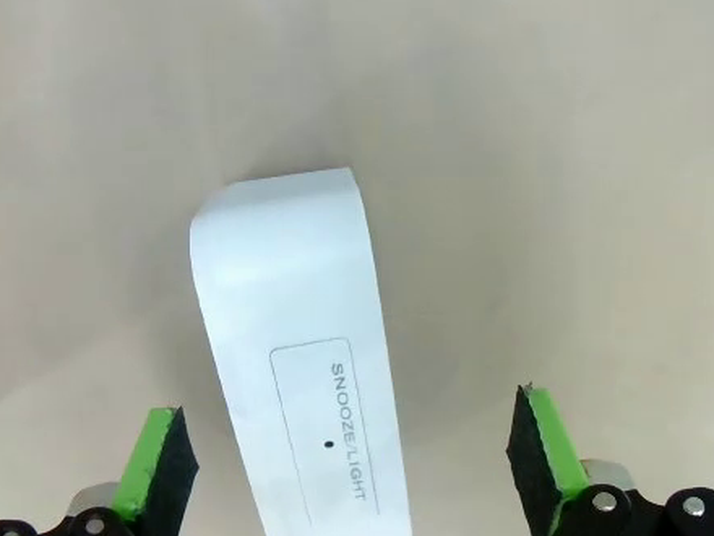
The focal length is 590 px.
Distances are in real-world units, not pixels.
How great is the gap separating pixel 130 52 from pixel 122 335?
114mm

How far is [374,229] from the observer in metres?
0.22

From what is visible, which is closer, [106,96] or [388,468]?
[388,468]

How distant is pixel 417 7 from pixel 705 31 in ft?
0.41

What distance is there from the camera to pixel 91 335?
22.9cm

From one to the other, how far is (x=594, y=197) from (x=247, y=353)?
0.15 metres

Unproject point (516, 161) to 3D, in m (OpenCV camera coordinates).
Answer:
(0.061, -0.039, 0.215)

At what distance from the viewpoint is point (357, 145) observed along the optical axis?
21.0 cm

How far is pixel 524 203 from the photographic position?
0.723ft

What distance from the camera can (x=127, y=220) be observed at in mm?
214

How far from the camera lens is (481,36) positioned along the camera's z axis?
0.20 m

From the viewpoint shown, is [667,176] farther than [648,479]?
No

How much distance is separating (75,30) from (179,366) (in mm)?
141

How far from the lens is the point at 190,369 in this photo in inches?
9.28

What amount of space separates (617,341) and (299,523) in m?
0.16

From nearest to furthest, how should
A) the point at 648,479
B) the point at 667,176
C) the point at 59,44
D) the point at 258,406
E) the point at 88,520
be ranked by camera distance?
the point at 88,520
the point at 258,406
the point at 59,44
the point at 667,176
the point at 648,479

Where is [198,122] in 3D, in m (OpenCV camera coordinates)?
(-0.057, -0.053, 0.204)

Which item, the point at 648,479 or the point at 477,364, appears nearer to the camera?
the point at 477,364

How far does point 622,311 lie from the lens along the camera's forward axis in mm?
238

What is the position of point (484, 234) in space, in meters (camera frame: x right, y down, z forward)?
(0.049, -0.012, 0.224)

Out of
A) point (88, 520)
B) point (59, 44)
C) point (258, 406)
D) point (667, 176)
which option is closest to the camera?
point (88, 520)

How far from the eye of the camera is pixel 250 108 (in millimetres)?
203

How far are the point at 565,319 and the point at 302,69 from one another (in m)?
0.15
